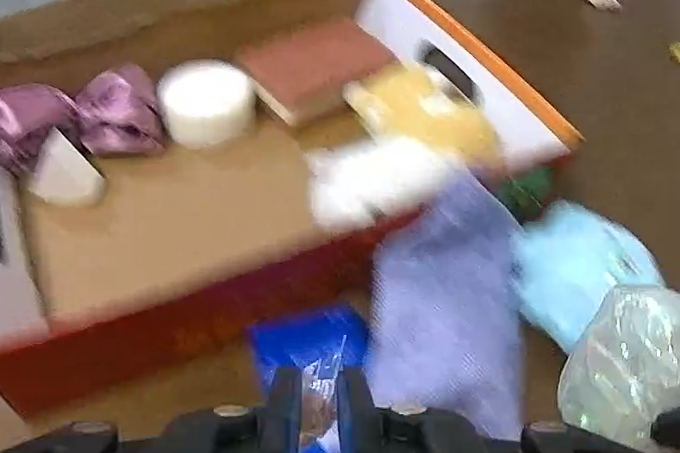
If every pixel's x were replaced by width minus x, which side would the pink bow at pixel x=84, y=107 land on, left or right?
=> Right
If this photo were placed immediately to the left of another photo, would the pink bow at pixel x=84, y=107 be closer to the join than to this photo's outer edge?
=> No
